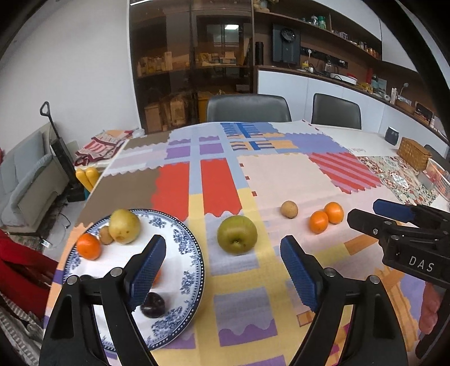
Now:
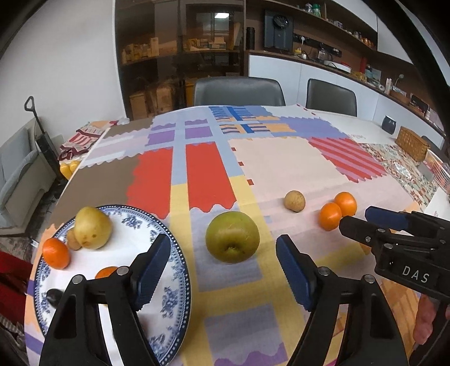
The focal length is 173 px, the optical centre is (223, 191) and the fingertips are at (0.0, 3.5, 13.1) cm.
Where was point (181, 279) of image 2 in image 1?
[197, 265]
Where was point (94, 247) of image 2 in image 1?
[125, 242]
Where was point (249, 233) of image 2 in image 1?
[249, 231]
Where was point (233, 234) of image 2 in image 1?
[237, 231]
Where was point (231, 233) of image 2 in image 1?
[235, 231]
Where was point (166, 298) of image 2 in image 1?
[185, 279]
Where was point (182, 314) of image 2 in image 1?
[197, 290]
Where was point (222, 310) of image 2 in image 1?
[227, 290]
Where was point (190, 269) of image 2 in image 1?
[204, 258]
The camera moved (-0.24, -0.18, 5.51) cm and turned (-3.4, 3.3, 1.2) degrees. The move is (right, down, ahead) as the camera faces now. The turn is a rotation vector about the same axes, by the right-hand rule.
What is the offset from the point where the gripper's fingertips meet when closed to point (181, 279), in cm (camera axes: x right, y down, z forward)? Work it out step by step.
In image 1: (197, 265)
Lens distortion: too large to triangulate
Estimated depth ≈ 13.4 cm
Right of the camera ≈ -3.6 cm
Down from the camera ≈ 7.7 cm
Offset = (right, down, depth) − fingertips = (-3.6, 7.7, 13.4) − (0.0, 3.5, 13.1) = (-3.6, 4.2, 0.3) cm
Between the fingers? no
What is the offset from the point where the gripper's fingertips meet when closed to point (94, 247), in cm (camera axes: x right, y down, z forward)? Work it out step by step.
In image 1: (125, 242)
Lens distortion: too large to triangulate
Estimated depth ≈ 14.3 cm
Right of the camera ≈ -14.0 cm
Down from the camera ≈ 6.1 cm
Offset = (right, down, depth) − fingertips = (-14.0, 6.1, 14.3) − (0.0, 3.5, 13.1) = (-14.0, 2.6, 1.2) cm
Between the fingers? no
